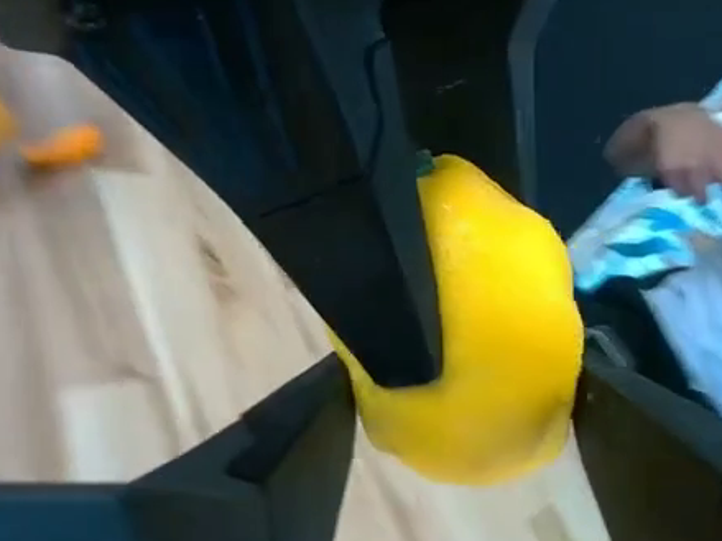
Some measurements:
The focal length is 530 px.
farther object (the spot at [408, 489] | the spot at [504, 258]) = spot at [408, 489]
farther object (the spot at [84, 451] | the spot at [617, 231]) = spot at [617, 231]
farther object (the spot at [102, 454] | the spot at [443, 536]) = spot at [443, 536]
distance from the spot at [443, 536] to the spot at [102, 454] (inches) = 6.9
distance camera to the spot at [298, 10] (inches) = 2.6
